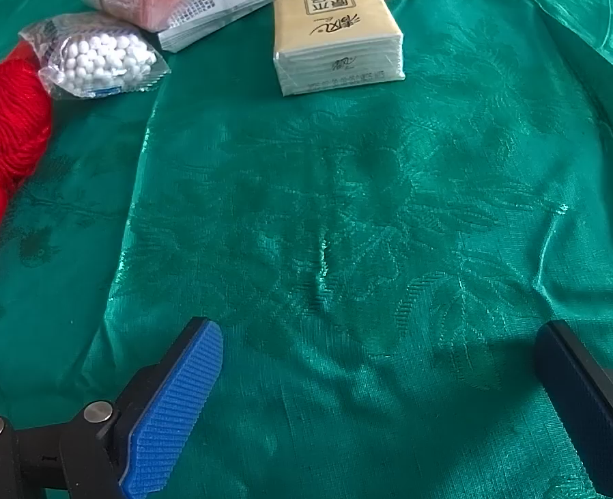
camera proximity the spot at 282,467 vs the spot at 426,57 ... the spot at 282,467
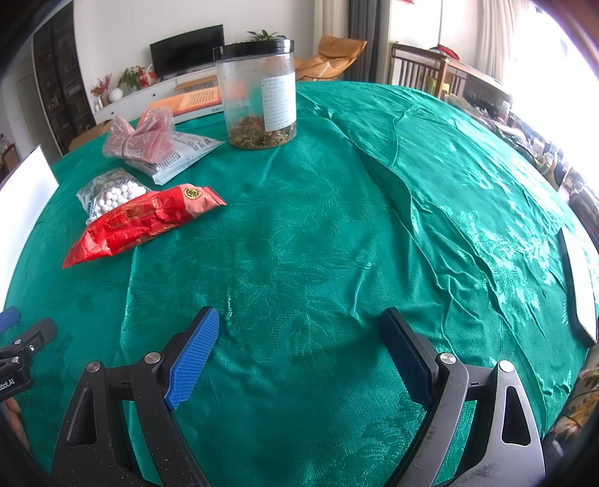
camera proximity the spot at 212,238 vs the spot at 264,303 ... the spot at 264,303
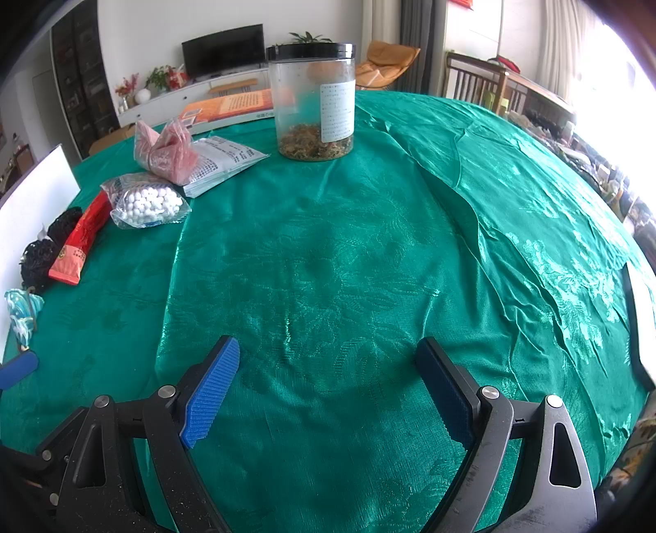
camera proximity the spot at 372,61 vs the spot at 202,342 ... the spot at 202,342
